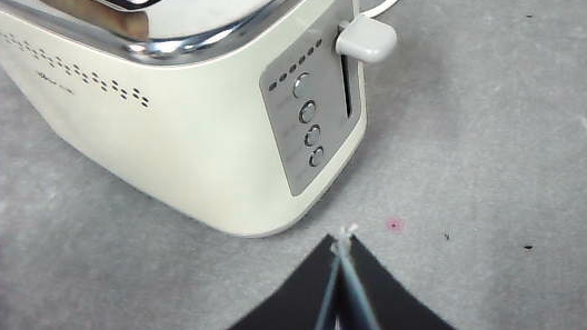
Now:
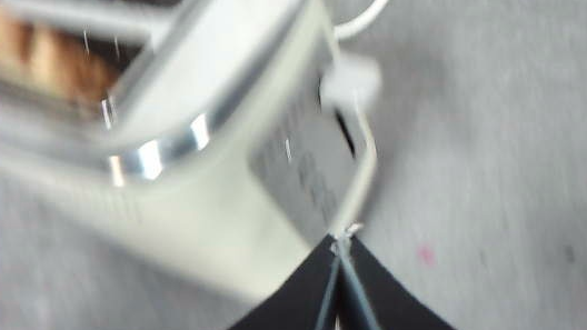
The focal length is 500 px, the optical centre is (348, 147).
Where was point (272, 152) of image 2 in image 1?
[283, 86]
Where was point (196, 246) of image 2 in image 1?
[191, 157]
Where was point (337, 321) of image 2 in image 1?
on the gripper
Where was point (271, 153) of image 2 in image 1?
[281, 86]
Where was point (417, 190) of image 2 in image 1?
[397, 170]
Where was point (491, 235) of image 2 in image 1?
[459, 221]
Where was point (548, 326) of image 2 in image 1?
[497, 308]
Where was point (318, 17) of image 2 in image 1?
out of view
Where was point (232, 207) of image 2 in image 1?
[238, 122]
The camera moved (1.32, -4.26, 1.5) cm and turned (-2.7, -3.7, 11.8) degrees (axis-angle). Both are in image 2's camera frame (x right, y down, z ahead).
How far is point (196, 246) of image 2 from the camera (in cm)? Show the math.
Same point in image 1: (191, 157)
Lens distortion: small
Corrected for the turn = (191, 157) rotated by (2.7, 3.7, -11.8) degrees = (229, 162)
Parallax in y = 162 − 246 = -84 px
Pixels from centre = 162 − 147 = 15 px
Depth = (focal length × move down − pixels from centre × move ahead) ÷ parallax = (500 × (-4.26) − 15 × 1.5) ÷ (-84) = (-2130 − 22.5) ÷ (-84) = -2152.5 ÷ (-84) = 25.6 cm
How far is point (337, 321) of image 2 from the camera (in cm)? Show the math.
Same point in image 1: it moves with the camera, so can't triangulate
Depth ≈ 12.2 cm
